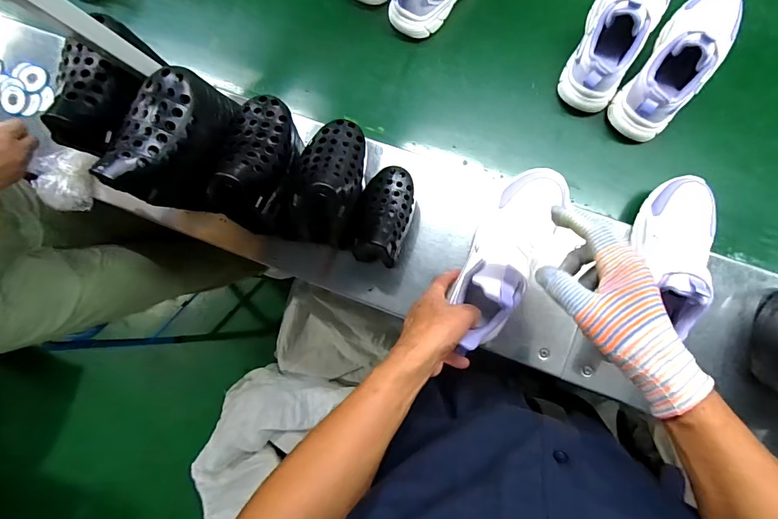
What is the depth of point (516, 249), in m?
0.455
